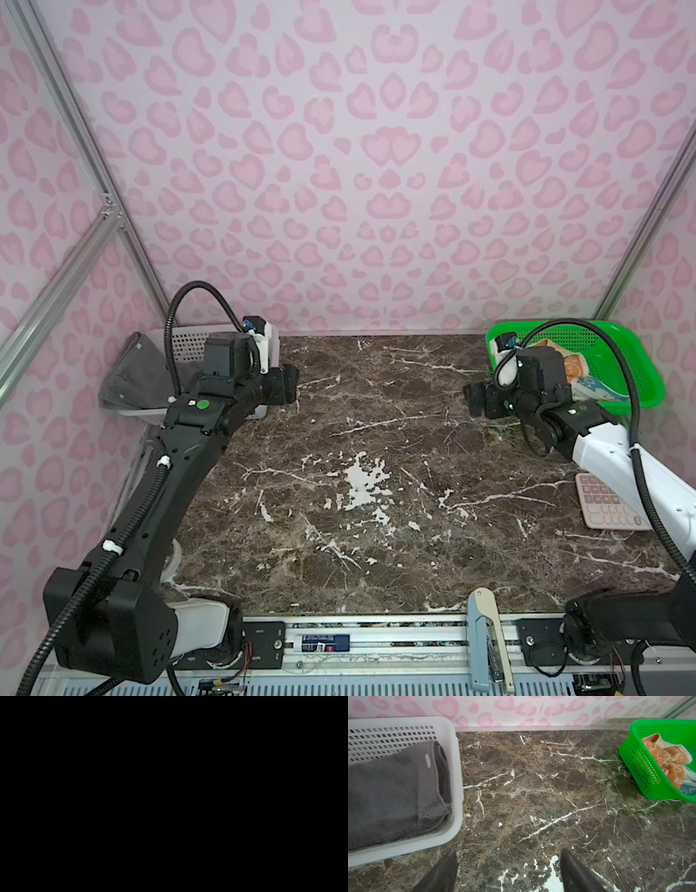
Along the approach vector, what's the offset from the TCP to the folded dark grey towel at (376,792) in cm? Roughly 20.5 cm
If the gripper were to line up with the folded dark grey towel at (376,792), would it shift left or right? Left
